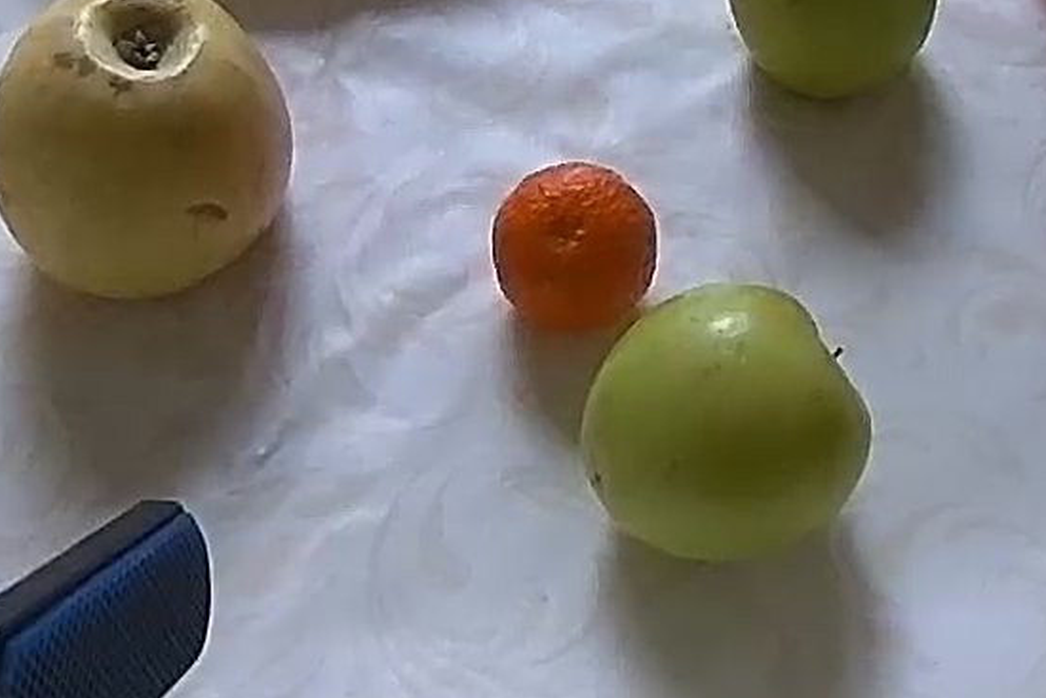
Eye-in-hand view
1. Is the green fruit seen at [729, 440] wider than a width of 10 centimetres? Answer in JSON.
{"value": false}
2. Which direction, right or left, would a robot push the green apple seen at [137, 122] to get it to the green fruit seen at [729, 440]? Answer in JSON.
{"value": "right"}
3. Starting at the green apple in the picture, would you move down or up to reach the green fruit seen at [729, 440]? Answer in JSON.
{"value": "down"}
